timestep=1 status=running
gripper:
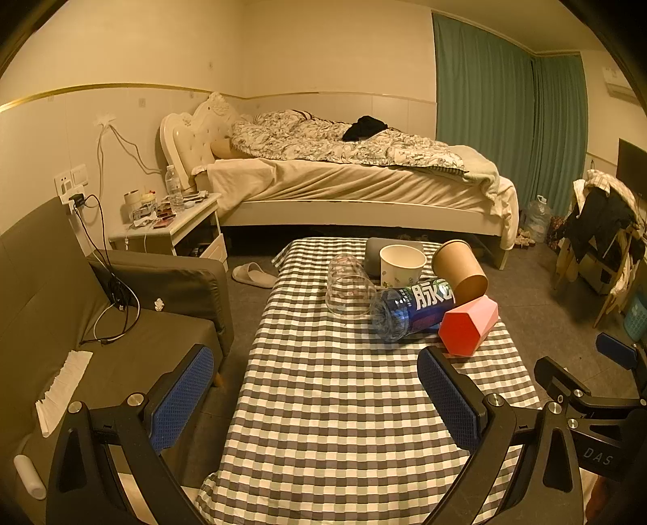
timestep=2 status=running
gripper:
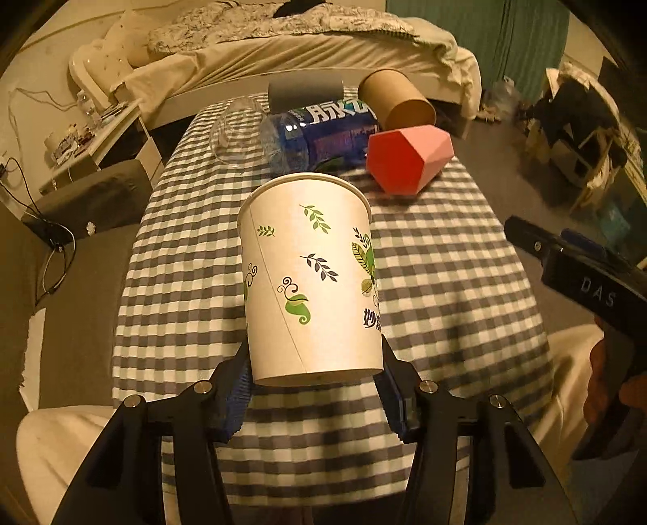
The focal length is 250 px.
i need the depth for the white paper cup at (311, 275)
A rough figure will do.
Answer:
It's roughly 9 centimeters from the lens.
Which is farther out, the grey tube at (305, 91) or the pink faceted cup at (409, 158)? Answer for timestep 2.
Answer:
The more distant is the grey tube.
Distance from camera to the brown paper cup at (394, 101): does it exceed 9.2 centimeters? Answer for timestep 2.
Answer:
yes
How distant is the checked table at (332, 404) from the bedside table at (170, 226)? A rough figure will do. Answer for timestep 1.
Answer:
Straight line: 88 centimeters.
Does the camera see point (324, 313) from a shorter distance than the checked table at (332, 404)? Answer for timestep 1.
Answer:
no
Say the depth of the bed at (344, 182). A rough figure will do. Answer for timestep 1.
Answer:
It's 121 centimeters away.
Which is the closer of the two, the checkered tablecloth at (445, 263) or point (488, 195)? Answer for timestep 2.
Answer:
That's the checkered tablecloth at (445, 263).
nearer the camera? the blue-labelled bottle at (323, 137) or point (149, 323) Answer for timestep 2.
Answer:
Point (149, 323) is closer.
